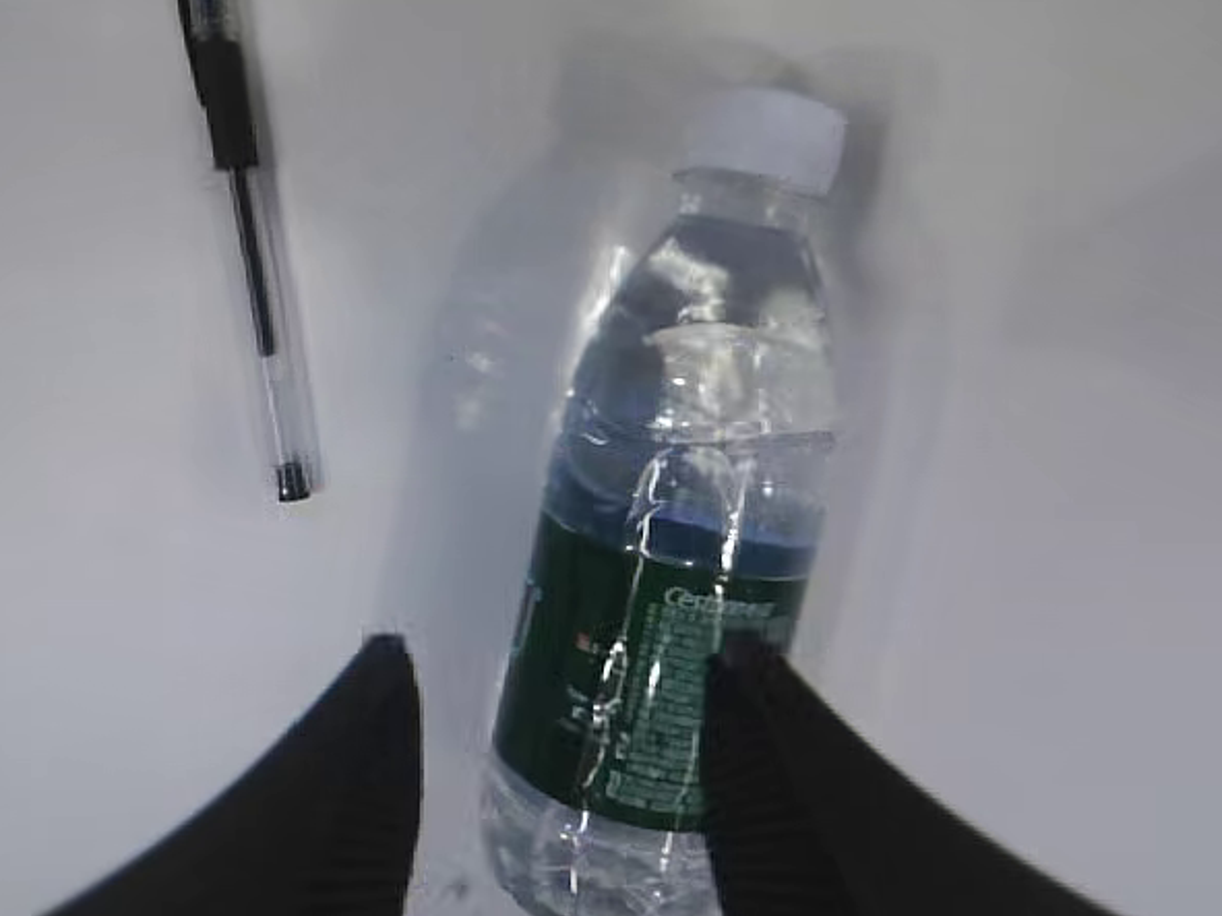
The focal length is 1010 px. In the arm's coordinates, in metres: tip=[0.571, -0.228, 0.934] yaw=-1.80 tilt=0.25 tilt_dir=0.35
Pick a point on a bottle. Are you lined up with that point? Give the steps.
Bottle: at (681, 503)
Where the gripper would land: (603, 489)
Gap right in the picture ≈ 0.015 m
Gap up in the picture ≈ -0.002 m
Picture right, in the arm's axes = (cos(yaw), sin(yaw)) = (cos(-1.80), sin(-1.80)) = (-0.227, -0.974)
Picture up, in the arm's axes = (-sin(yaw), cos(yaw)) = (0.974, -0.227)
Move = gap right * picture right + gap up * picture up = 0.015 * (-0.227, -0.974) + (-0.002) * (0.974, -0.227) = (-0.005, -0.014) m
New position = tip + move = (0.571, -0.228) + (-0.005, -0.014) = (0.566, -0.242) m
Length of the move = sqrt((-0.005)^2 + (-0.014)^2) = 0.015 m
Lined up (within 0.02 m)? 0.015 < 0.02, so yes
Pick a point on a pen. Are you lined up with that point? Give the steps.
Pen: at (203, 34)
Where the gripper would land: (603, 489)
Gap right in the picture ≈ -0.100 m
Gap up in the picture ≈ 0.095 m
Picture right, in the arm's axes = (cos(yaw), sin(yaw)) = (cos(-1.80), sin(-1.80)) = (-0.227, -0.974)
Picture up, in the arm's axes = (-sin(yaw), cos(yaw)) = (0.974, -0.227)
Move = gap right * picture right + gap up * picture up = -0.100 * (-0.227, -0.974) + 0.095 * (0.974, -0.227) = (0.115, 0.076) m
New position = tip + move = (0.571, -0.228) + (0.115, 0.076) = (0.686, -0.152) m
Length of the move = sqrt(0.115^2 + 0.076^2) = 0.138 m
Lined up (within 0.02 m)? 0.138 >= 0.02, so no
